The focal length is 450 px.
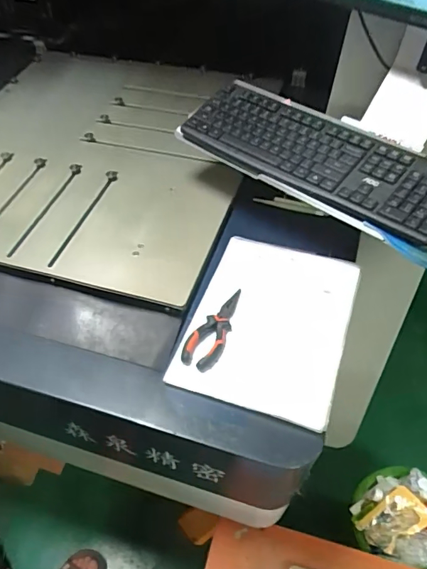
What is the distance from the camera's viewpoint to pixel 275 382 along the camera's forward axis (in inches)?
23.56

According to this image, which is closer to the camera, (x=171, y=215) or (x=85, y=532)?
(x=171, y=215)

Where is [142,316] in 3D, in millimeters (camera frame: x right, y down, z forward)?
(-115, 54, 705)

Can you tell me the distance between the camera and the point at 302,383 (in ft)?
1.961

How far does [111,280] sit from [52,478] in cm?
91.6

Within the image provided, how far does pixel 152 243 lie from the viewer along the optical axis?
30.75 inches

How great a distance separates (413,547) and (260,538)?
1.393 ft

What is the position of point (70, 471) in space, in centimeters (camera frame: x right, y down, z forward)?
(-46.0, 59.8, 132.4)

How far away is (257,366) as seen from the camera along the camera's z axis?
0.621 metres

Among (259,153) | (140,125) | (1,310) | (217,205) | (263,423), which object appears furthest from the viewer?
(140,125)

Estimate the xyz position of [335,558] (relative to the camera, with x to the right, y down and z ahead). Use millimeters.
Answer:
(213, 479, 738)

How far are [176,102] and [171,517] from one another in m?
1.147

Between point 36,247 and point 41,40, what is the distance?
0.865 m

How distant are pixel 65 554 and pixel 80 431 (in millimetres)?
805

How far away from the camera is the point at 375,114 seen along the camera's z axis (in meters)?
0.826

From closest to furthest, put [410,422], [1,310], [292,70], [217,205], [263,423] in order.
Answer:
[263,423] < [1,310] < [217,205] < [292,70] < [410,422]

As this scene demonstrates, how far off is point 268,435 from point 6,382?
367 millimetres

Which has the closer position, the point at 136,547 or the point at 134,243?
the point at 134,243

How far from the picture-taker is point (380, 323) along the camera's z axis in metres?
1.033

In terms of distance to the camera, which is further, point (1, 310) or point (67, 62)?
point (67, 62)

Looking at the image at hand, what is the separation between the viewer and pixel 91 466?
76.3cm

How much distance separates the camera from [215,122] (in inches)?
31.80

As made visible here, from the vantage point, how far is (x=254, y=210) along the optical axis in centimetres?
85.7
